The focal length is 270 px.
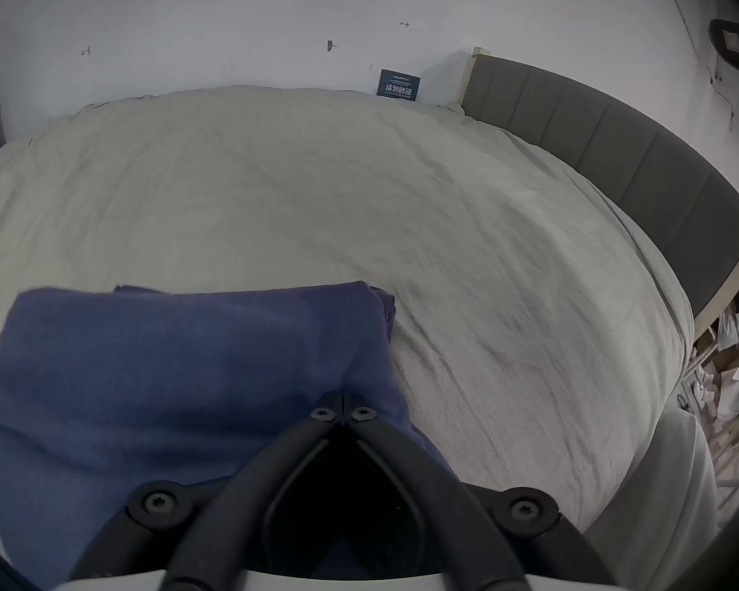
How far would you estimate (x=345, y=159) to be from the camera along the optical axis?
29.9 cm

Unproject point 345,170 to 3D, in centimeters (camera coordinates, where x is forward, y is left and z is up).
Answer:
(27.9, 2.6, 14.0)

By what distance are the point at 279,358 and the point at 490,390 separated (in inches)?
4.89

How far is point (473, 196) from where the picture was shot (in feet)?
1.027

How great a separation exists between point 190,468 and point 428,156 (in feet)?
1.431

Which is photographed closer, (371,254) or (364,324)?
(364,324)

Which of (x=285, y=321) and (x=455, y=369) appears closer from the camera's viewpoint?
(x=285, y=321)

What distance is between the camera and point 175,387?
0.294ft

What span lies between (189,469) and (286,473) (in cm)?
6.8

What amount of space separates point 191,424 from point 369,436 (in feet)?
0.259

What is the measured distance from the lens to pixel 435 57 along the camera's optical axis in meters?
0.795

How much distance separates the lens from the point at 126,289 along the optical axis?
0.408 feet

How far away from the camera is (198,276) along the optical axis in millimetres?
149

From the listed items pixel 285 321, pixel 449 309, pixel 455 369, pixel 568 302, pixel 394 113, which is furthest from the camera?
pixel 394 113

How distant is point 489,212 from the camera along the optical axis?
11.62 inches

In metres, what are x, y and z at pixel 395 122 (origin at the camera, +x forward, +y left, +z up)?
(0.478, -0.060, 0.357)

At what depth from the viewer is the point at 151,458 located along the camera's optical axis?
0.077 m

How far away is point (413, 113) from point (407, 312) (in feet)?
2.236

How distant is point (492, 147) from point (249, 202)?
56.8 cm

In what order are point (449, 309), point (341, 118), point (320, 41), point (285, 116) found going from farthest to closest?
point (320, 41), point (341, 118), point (285, 116), point (449, 309)

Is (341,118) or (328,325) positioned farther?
(341,118)

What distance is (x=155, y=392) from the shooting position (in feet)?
0.281

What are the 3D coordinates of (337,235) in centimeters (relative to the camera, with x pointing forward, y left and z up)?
(20.5, 2.5, 4.7)
